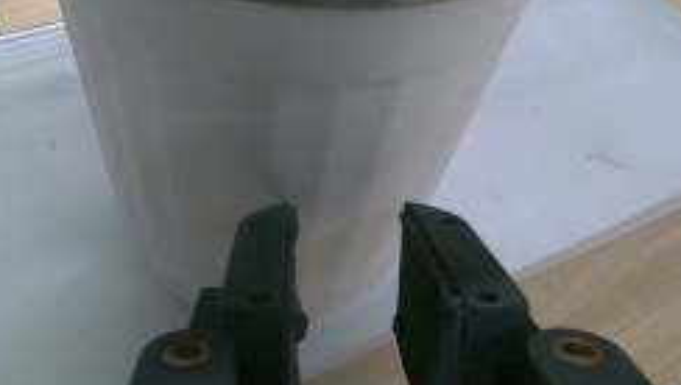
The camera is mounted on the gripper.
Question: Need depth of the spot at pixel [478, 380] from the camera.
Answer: approx. 0.077 m

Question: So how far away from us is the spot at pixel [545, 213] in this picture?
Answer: approx. 0.194 m

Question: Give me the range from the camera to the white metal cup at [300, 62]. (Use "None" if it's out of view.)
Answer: approx. 0.074 m

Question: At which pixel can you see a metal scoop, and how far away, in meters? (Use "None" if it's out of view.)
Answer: None

